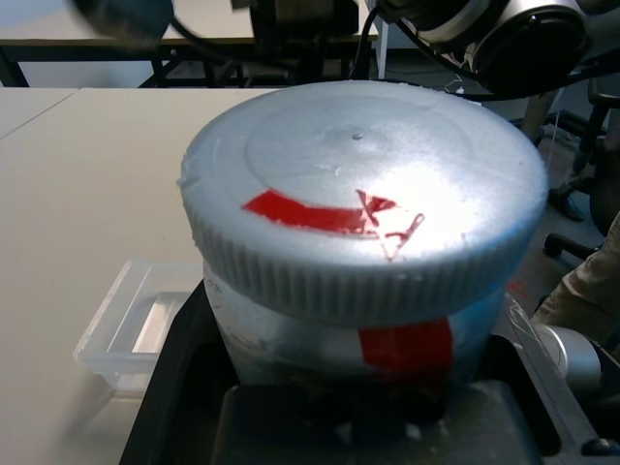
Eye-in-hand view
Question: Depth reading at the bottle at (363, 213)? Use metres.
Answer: 0.057 m

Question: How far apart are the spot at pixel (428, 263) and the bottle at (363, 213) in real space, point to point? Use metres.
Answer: 0.012 m

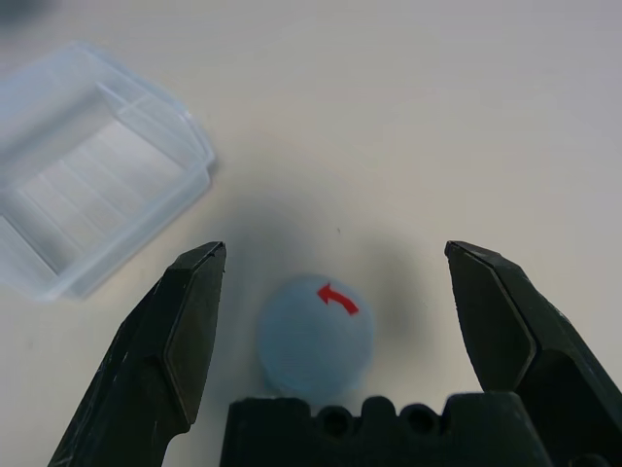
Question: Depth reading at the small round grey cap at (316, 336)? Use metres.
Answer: 0.167 m

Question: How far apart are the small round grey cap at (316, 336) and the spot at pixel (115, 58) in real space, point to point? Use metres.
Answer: 0.257 m

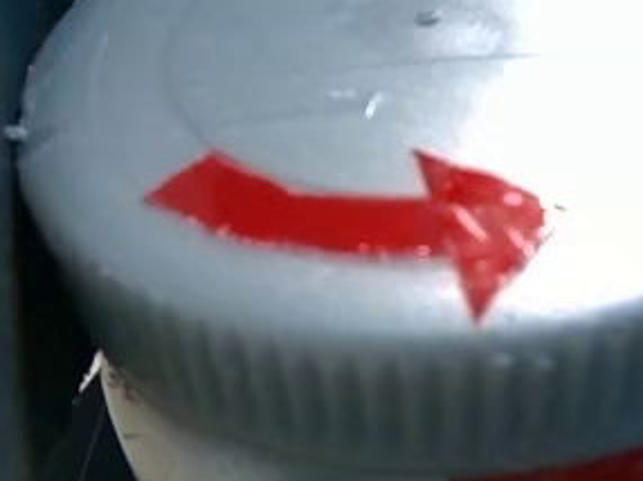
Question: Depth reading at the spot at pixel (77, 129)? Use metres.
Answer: 0.067 m

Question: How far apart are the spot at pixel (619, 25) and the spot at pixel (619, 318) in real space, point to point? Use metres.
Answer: 0.026 m

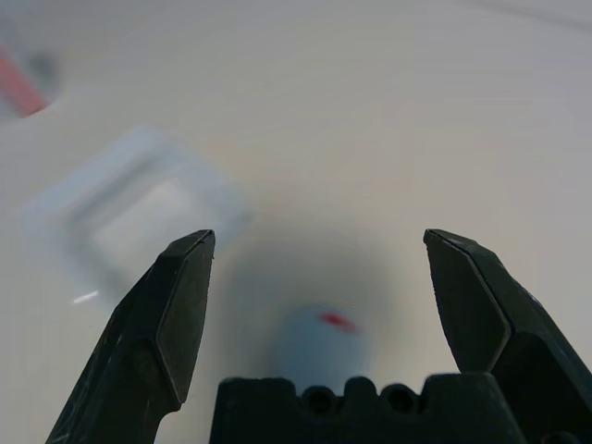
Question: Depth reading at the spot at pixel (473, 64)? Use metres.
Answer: 0.329 m

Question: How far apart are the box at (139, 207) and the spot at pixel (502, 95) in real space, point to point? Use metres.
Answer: 0.312 m

